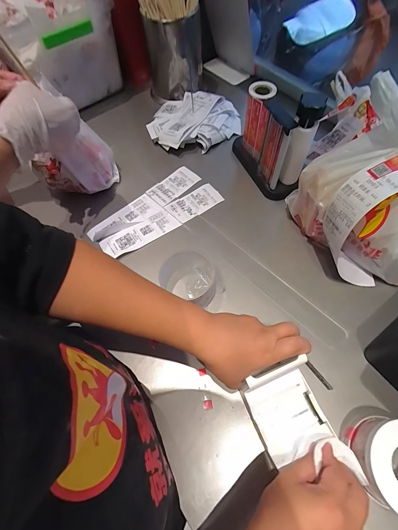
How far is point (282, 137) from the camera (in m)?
0.446
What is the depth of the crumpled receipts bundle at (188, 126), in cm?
59.2
